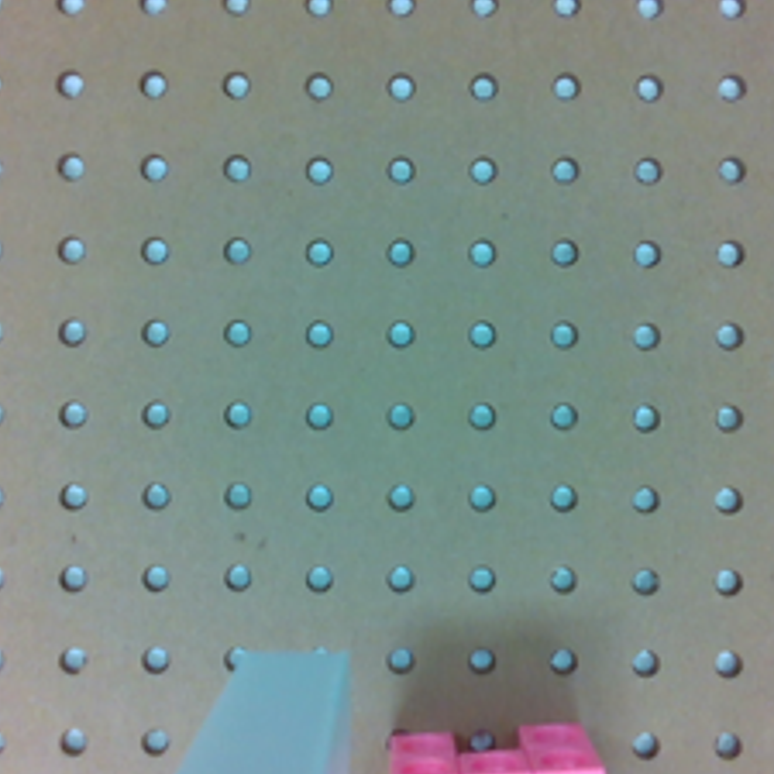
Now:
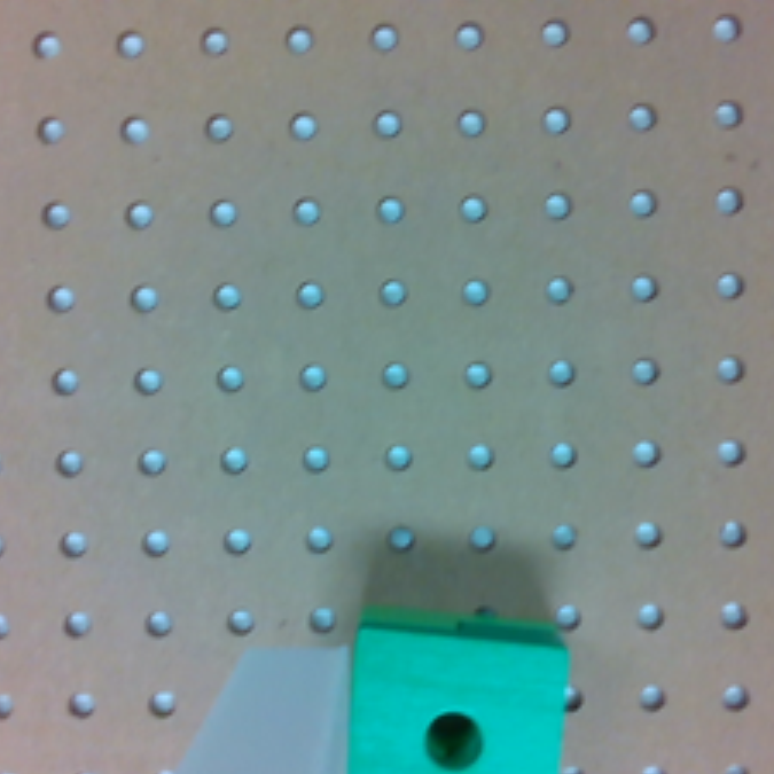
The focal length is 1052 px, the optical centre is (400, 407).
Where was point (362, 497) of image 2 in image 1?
out of view
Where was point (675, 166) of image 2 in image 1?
[186, 545]
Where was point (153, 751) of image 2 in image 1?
out of view
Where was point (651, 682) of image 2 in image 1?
out of view
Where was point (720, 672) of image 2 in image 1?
out of view
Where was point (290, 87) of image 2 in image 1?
out of view
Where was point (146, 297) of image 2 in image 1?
out of view
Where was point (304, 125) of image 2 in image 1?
out of view
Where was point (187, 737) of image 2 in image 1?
out of view
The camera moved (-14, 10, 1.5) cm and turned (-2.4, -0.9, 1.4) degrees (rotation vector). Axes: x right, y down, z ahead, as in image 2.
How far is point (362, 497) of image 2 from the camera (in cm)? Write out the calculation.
In image 1: out of view, so can't triangulate
Depth ~ 31.6 cm
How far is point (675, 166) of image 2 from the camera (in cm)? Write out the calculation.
In image 1: (186, 545)
Lens distortion: small
Corrected for the turn = (186, 545) rotated by (2.4, 0.9, -1.4) degrees = (207, 505)
Disparity in x = 207 - 675 = -468 px
Pixels from centre = 207 - 400 = -193 px
Depth = (focal length * move right - pixels from centre * move ahead) / disparity = (1052 * (-14) - (-193) * 1.5) / (-468) = (-14728 - (-289.5)) / (-468) = -14438.5 / (-468) = 30.9 cm
